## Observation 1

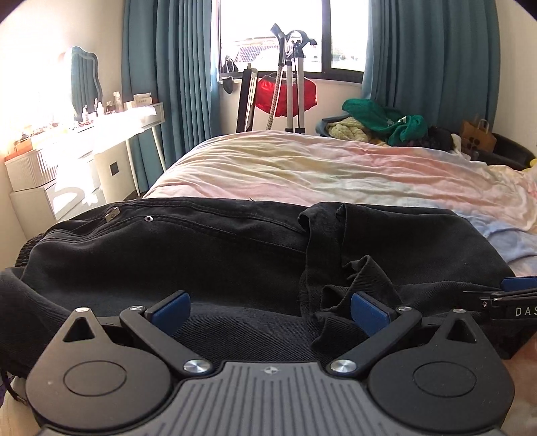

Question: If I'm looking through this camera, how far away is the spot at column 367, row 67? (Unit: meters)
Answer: I'd estimate 1.41 m.

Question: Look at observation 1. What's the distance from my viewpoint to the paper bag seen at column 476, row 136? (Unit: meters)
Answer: About 1.29 m from the camera.

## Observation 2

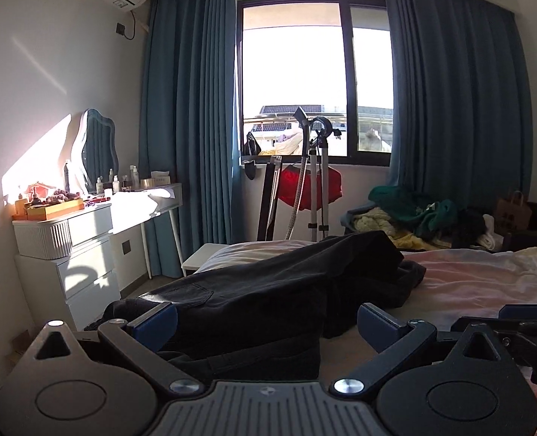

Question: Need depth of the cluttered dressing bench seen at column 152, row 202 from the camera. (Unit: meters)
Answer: The depth is 1.63 m.

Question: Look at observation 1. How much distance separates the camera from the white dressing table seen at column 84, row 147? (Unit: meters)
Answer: Its depth is about 0.88 m.

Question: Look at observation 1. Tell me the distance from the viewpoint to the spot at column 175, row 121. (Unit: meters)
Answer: 1.69 m from the camera.

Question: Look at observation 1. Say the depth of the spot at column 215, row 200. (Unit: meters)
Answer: 0.30 m from the camera.

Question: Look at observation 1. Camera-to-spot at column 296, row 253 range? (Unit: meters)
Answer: Roughly 0.26 m.

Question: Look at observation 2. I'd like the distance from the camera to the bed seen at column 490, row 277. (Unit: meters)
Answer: 0.63 m from the camera.

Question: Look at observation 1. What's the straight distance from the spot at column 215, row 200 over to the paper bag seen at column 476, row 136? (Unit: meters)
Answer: Roughly 2.00 m.

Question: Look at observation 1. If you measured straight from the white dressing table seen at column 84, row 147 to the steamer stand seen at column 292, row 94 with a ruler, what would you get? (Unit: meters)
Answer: About 1.13 m, straight-line.

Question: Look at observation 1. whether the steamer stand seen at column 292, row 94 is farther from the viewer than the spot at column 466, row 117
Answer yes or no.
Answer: No.

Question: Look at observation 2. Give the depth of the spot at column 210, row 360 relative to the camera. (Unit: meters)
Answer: Close to 0.33 m.

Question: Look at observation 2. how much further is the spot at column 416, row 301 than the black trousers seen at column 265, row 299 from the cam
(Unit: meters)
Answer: The gap is 0.14 m.

